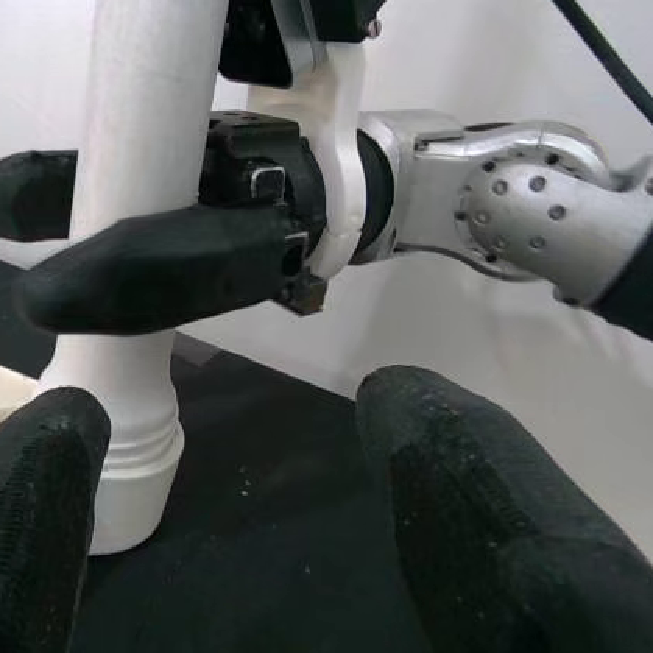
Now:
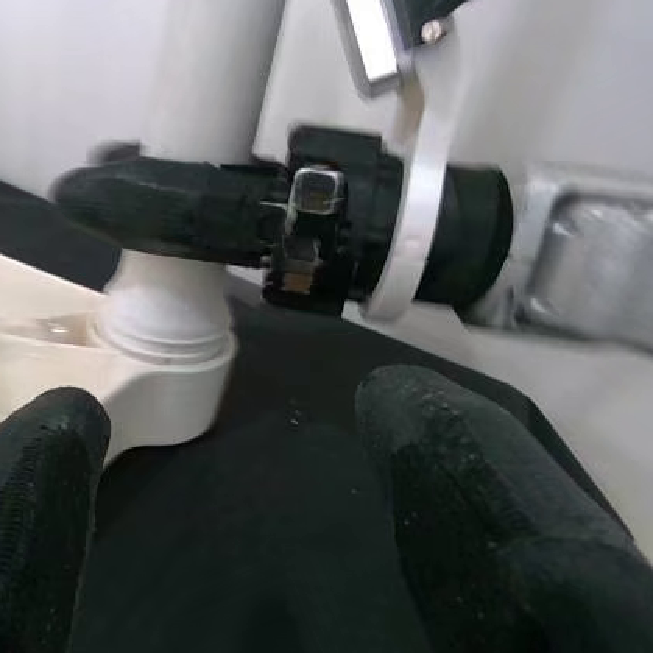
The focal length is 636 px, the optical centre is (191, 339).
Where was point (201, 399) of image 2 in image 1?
[147, 503]
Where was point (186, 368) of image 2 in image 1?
[130, 473]
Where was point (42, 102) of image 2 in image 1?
out of view
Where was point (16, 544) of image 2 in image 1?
on the gripper
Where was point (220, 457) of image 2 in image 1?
[167, 561]
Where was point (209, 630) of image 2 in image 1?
out of view
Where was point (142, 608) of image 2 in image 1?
out of view
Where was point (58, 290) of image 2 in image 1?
out of view
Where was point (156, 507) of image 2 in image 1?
[97, 630]
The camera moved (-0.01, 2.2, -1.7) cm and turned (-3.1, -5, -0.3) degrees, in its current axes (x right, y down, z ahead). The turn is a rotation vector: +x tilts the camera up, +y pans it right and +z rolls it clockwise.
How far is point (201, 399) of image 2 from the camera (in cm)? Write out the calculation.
Match in image 1: (147, 503)
Lens distortion: small
Corrected for the turn = (147, 503) rotated by (3.1, 5, 0.3) degrees = (202, 466)
Parallax in y = 466 - 399 = 67 px
Pixels from centre = 466 - 339 = 127 px
Depth = (focal length · move down - pixels from centre · move ahead) / parallax = (636 · 2.2 - 127 · (-1.7)) / 67 = (1399.2 - (-215.9)) / 67 = 1615.1 / 67 = 24.1 cm
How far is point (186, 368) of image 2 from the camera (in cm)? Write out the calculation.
Match in image 1: (130, 473)
Lens distortion: small
Corrected for the turn = (130, 473) rotated by (3.1, 5, 0.3) degrees = (185, 437)
Parallax in y = 437 - 368 = 69 px
Pixels from centre = 437 - 339 = 98 px
Depth = (focal length · move down - pixels from centre · move ahead) / parallax = (636 · 2.2 - 98 · (-1.7)) / 69 = (1399.2 - (-166.6)) / 69 = 1565.8 / 69 = 22.7 cm
